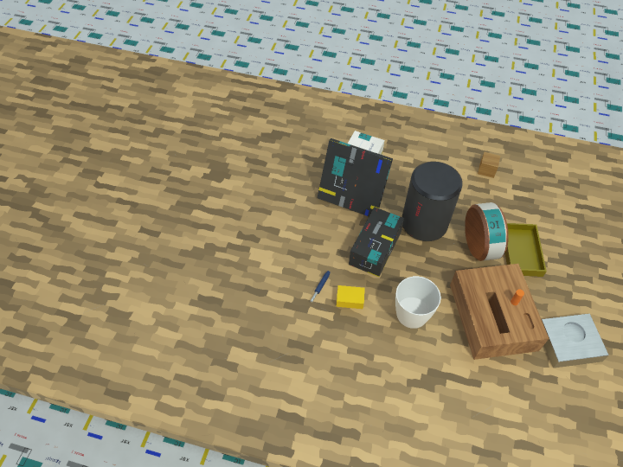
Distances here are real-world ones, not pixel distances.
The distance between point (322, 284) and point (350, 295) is 0.047 m.
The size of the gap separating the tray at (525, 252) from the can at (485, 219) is 0.017 m.
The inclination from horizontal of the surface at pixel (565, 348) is 0°.
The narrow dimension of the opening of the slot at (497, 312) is 0.014 m.
